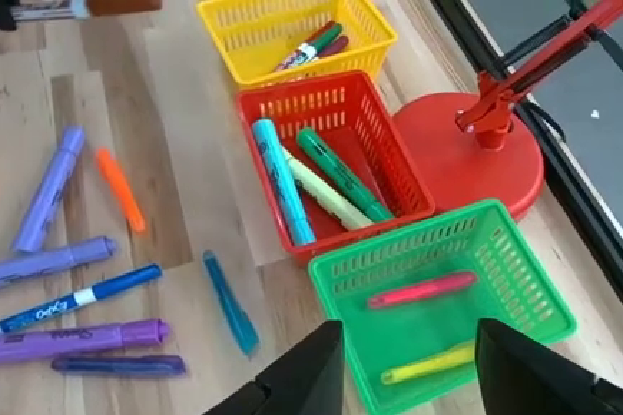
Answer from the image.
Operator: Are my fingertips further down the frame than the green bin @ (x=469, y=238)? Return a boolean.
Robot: True.
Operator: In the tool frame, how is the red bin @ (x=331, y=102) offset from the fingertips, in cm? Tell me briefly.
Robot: It's 4.7cm left, 4.0cm up and 33.1cm forward.
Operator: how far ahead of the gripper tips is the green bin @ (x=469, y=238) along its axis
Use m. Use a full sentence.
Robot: Along the tool axis, the green bin @ (x=469, y=238) sits beyond the tool tip by 0.255m.
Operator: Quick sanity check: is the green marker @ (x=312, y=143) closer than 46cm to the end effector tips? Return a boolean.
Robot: true
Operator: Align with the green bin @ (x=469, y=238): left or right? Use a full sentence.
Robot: The lateral correction needed for the green bin @ (x=469, y=238) is to the right.
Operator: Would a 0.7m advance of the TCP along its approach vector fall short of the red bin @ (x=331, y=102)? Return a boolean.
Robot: false
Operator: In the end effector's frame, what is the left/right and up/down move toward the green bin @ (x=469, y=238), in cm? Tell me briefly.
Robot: It's 6.7cm right and 6.0cm down.
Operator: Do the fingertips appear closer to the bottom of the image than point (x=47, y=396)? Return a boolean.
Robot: False.
